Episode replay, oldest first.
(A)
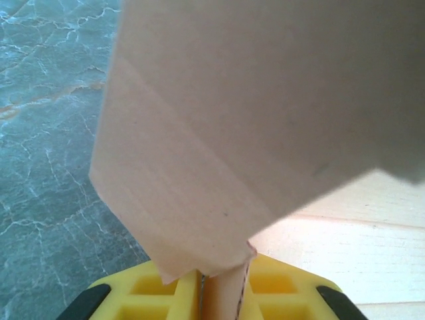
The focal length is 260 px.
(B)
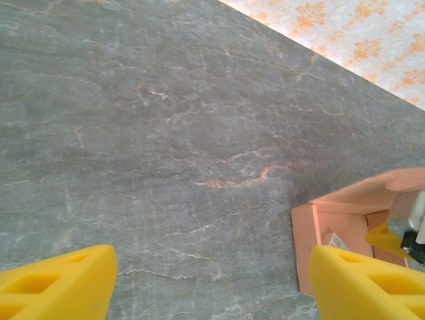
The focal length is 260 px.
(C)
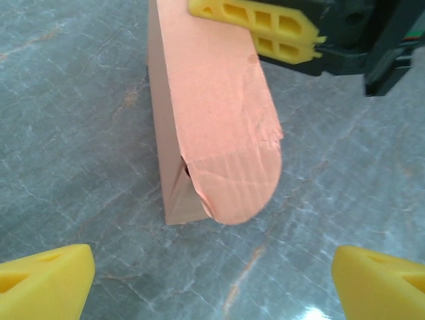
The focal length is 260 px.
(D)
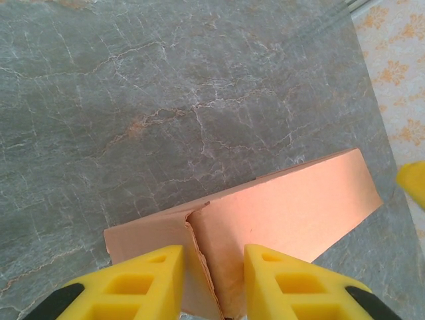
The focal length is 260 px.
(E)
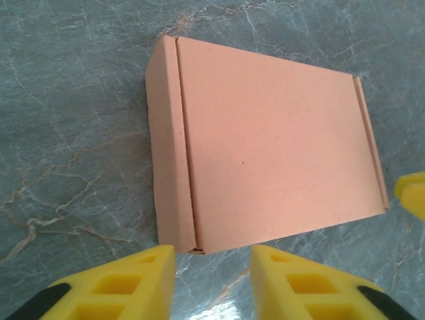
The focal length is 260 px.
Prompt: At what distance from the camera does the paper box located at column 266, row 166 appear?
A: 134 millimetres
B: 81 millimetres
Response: A

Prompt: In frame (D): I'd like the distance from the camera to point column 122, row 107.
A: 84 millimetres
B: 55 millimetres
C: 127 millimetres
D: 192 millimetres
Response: D

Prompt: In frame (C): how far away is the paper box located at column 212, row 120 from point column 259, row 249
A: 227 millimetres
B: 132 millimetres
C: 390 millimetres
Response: B

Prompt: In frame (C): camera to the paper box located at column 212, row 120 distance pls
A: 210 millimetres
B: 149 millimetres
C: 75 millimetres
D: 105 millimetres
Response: D

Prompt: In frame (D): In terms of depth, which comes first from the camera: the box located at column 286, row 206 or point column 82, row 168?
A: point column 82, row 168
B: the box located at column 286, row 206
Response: B

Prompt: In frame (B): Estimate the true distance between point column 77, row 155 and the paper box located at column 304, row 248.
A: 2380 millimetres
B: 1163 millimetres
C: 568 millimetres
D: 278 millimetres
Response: D

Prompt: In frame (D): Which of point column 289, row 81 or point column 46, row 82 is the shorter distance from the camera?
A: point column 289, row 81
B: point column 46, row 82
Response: B

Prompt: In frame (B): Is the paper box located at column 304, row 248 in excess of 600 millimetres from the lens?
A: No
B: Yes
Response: A

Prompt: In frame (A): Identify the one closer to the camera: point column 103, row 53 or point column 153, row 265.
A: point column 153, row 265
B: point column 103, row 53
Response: A

